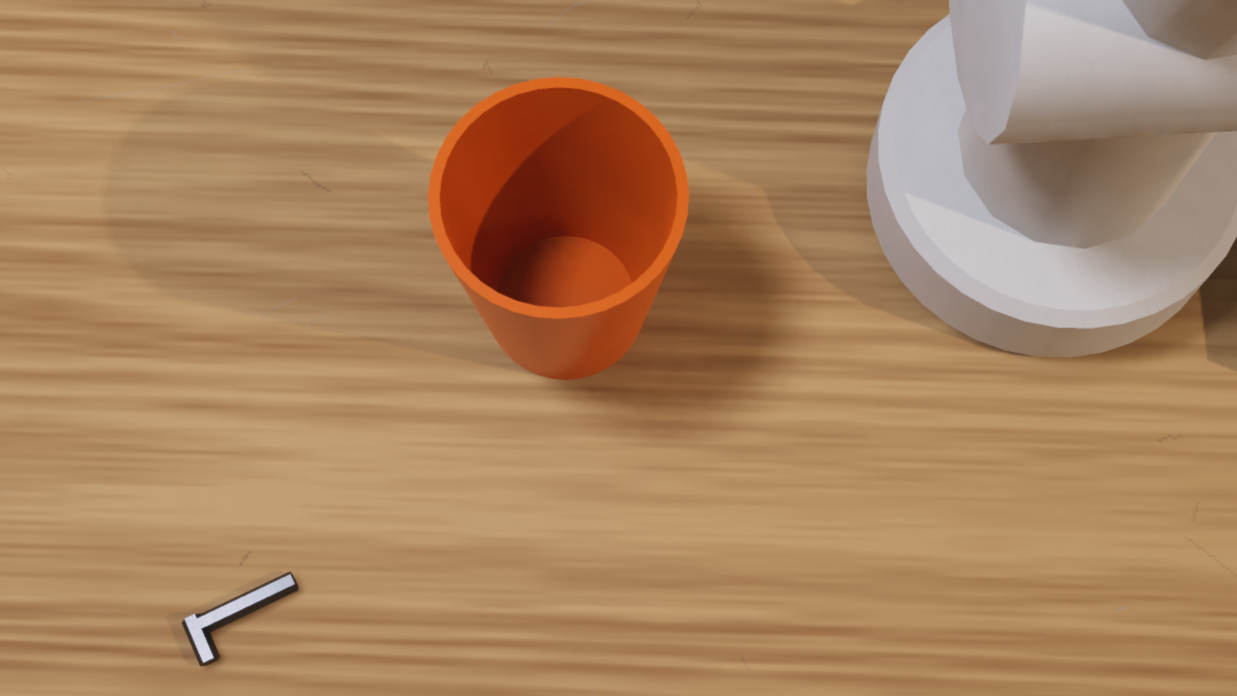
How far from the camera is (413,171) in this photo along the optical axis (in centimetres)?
58.7

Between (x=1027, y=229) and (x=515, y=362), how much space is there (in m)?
0.154

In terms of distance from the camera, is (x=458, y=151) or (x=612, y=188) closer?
(x=458, y=151)

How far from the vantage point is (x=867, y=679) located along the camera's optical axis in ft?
1.769

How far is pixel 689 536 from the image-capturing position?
552 mm

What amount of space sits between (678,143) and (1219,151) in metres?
0.160

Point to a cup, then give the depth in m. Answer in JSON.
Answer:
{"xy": [560, 219], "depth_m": 0.567}

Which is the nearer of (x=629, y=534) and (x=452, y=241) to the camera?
(x=452, y=241)

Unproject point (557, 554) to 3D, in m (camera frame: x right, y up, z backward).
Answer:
(-0.018, -0.060, -0.550)

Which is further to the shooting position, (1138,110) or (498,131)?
(498,131)

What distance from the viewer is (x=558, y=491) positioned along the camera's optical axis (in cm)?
55.6

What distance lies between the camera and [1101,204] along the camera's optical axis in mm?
512

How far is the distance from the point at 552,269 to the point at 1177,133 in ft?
0.642

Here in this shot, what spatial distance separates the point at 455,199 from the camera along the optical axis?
51.0cm

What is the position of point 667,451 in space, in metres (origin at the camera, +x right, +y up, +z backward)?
(0.014, -0.031, -0.560)

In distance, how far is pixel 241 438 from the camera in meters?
0.561

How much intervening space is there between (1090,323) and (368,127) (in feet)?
0.743

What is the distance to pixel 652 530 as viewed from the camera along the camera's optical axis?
55.2 cm
